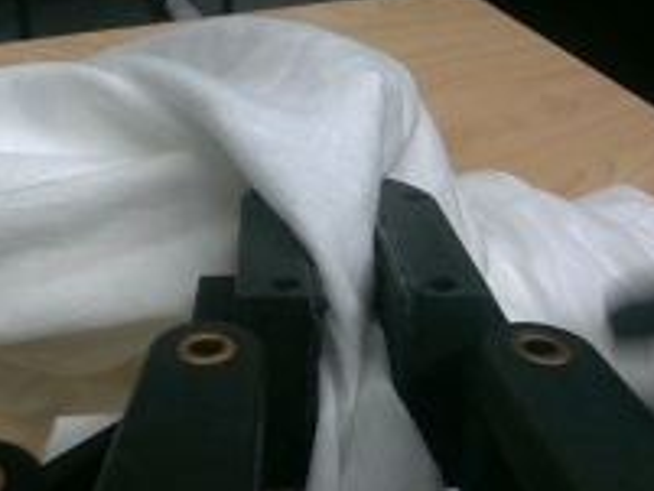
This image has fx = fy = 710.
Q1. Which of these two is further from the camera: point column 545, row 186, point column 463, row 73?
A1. Point column 463, row 73 is deeper.

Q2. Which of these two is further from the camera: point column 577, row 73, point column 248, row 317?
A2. Point column 577, row 73 is deeper.

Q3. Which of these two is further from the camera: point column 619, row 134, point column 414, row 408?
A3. Point column 619, row 134 is deeper.

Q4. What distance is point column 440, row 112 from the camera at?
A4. Somewhere near 487 millimetres.

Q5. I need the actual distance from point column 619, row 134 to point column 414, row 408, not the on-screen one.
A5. Approximately 481 millimetres.

